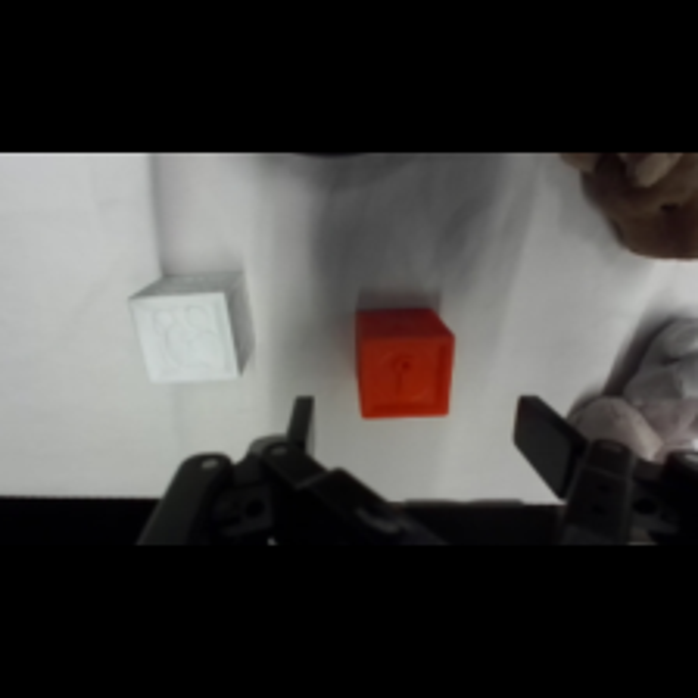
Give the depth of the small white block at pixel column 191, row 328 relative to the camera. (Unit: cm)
Approx. 22.4 cm.
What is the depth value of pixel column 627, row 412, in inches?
Approx. 10.8 in.
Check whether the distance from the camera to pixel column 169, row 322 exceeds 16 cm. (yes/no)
Yes.
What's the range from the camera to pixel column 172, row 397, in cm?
Approx. 29.4 cm.
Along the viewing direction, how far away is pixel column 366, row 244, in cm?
Approx. 25.2 cm.
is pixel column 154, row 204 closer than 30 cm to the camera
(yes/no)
Yes.
